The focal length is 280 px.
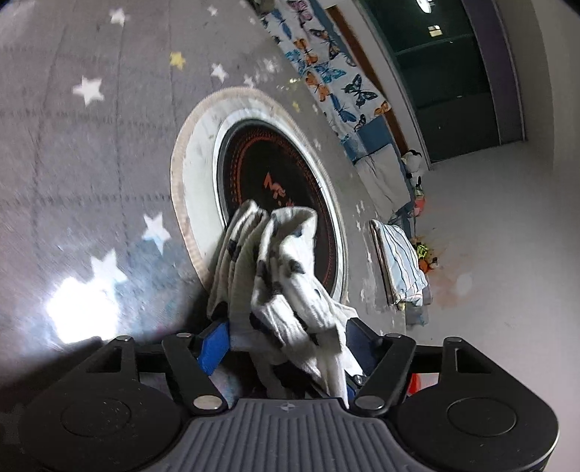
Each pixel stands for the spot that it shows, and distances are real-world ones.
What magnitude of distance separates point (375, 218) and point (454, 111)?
288.8 cm

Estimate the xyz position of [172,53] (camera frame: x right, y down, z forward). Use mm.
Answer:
(-111, -178, 206)

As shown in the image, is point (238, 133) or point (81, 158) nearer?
point (81, 158)

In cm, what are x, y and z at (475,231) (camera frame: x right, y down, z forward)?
(178.4, -7.3, 223.2)

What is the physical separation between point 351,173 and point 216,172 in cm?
45.6

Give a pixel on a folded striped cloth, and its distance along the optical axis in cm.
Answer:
(399, 263), 64.3 cm

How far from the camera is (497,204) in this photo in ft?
7.395

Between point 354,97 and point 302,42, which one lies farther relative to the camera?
point 354,97

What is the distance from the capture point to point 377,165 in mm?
2160

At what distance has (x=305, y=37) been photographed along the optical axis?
147.7 centimetres

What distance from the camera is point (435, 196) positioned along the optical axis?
2789 mm

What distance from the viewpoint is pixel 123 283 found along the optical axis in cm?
13.2

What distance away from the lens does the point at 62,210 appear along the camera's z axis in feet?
0.354

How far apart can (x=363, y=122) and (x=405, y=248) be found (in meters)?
1.509

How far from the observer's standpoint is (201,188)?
208 millimetres

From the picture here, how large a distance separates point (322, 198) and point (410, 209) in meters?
2.361

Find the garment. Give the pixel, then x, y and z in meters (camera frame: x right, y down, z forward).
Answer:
(283, 270), at (-0.003, 0.018, 0.143)

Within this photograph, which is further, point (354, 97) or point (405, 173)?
point (405, 173)

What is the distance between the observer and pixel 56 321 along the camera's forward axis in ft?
0.300
